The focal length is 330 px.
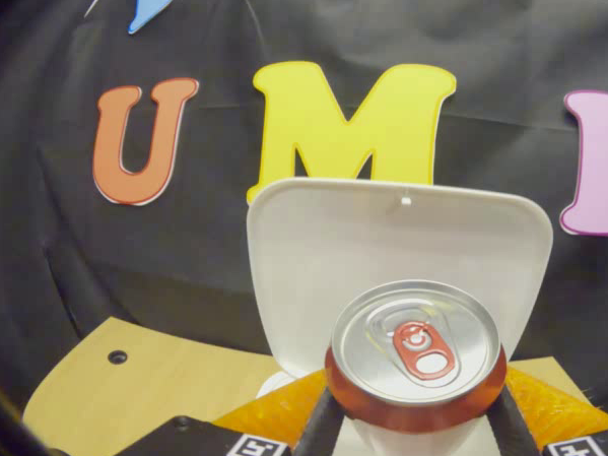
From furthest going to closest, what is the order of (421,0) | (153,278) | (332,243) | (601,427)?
(153,278), (421,0), (332,243), (601,427)

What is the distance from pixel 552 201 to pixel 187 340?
0.867m

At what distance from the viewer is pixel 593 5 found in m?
0.298

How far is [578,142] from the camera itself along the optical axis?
0.385 metres

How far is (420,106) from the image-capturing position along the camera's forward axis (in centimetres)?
46.5

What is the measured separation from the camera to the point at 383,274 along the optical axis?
0.186 m

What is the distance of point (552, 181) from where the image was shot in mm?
417

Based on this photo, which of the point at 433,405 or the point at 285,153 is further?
the point at 285,153

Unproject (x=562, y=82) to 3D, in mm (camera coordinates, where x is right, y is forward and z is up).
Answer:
(415, 377, 298)

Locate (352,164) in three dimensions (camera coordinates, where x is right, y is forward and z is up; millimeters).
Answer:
(75, 517, 117)

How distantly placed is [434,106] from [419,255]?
0.394 meters

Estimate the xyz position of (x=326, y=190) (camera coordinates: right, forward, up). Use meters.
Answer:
(0.012, 0.176, 0.023)

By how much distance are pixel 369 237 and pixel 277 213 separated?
0.180ft

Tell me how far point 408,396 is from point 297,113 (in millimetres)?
522

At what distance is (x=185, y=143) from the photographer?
1.967 ft

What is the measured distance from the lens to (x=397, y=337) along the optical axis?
0.319ft

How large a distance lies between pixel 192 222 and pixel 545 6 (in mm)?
836

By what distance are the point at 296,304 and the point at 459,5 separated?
604mm

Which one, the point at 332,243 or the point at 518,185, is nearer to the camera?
the point at 332,243

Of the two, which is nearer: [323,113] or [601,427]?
[601,427]

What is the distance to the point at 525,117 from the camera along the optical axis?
0.417 metres

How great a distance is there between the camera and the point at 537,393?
81 mm

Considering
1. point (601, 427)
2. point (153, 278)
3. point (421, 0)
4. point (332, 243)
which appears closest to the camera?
point (601, 427)
